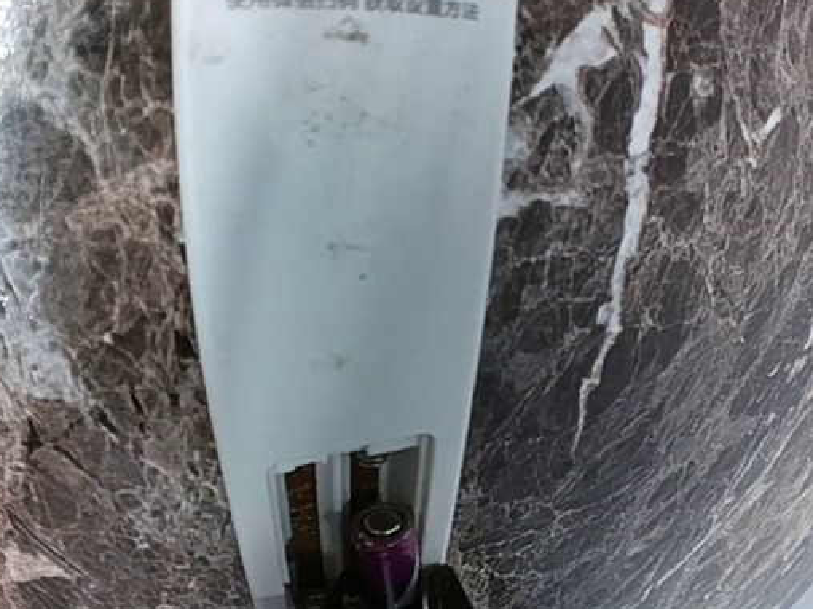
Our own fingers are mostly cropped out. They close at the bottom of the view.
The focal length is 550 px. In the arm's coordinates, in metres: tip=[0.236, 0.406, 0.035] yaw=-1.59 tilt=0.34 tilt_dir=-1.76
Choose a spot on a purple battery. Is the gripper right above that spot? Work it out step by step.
Purple battery: at (386, 549)
Going straight down, the gripper lands at: (367, 517)
Gap right in the image ~ -0.003 m
Gap up in the image ~ 0.022 m (measured parallel to the ground, though from here the point appears below the landing spot)
Image right, in the arm's axes = (cos(yaw), sin(yaw)) = (cos(-1.59), sin(-1.59)) = (-0.019, -1.000)
Image up, in the arm's axes = (-sin(yaw), cos(yaw)) = (1.000, -0.019)
Move = gap right * image right + gap up * image up = -0.003 * (-0.019, -1.000) + 0.022 * (1.000, -0.019) = (0.022, 0.003) m
New position = tip + move = (0.236, 0.406) + (0.022, 0.003) = (0.258, 0.409) m
Length of the move = sqrt(0.022**2 + 0.003**2) = 0.022 m
Lined up (within 0.02 m)? 0.022 >= 0.02, so no
